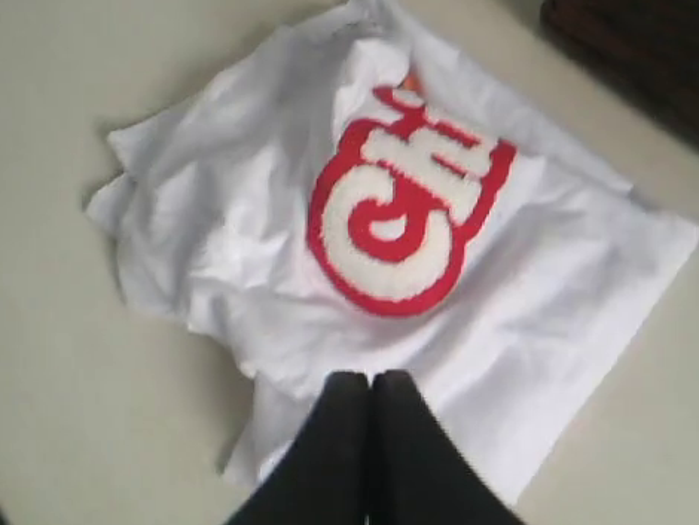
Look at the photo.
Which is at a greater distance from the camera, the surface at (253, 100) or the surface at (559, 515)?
the surface at (253, 100)
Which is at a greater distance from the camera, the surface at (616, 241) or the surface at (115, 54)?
the surface at (115, 54)
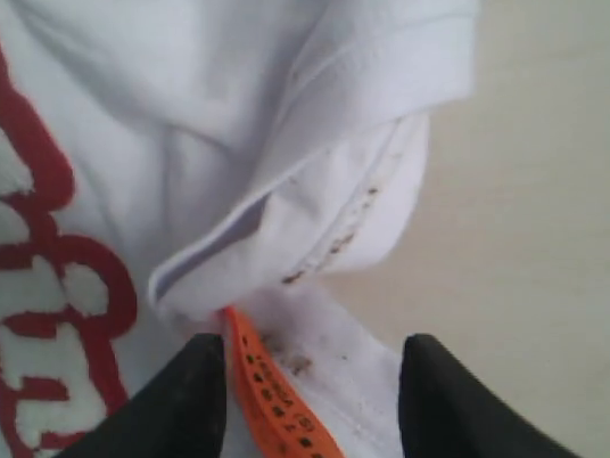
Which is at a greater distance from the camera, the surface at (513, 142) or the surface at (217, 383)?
the surface at (513, 142)
